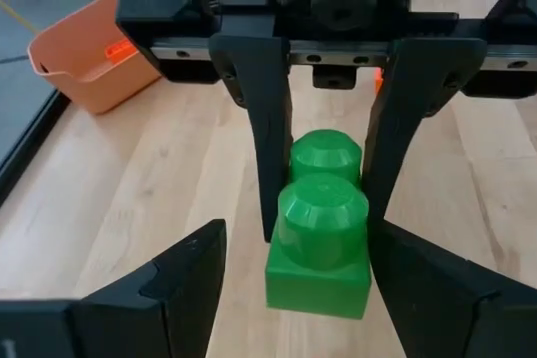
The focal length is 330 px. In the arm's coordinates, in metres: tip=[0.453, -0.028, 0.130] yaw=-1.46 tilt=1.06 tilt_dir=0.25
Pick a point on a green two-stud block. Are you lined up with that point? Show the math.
Green two-stud block: pixel (319, 235)
Where the gripper would land if lowered straight down: (296, 239)
Error right in the picture ≈ 0.009 m
Error up in the picture ≈ -0.010 m
Picture right, in the arm's axes = (cos(yaw), sin(yaw)) = (cos(-1.46), sin(-1.46)) = (0.111, -0.994)
Picture up, in the arm's axes = (-sin(yaw), cos(yaw)) = (0.994, 0.111)
Move = error right × picture right + error up × picture up = 0.009 × (0.111, -0.994) + (-0.010) × (0.994, 0.111) = (-0.009, -0.010) m
New position = tip + move = (0.453, -0.028) + (-0.009, -0.010) = (0.444, -0.038) m
Distance to move = √((-0.009)² + (-0.010)²) = 0.013 m
Lined up (within 0.02 m)? 0.013 < 0.02, so yes
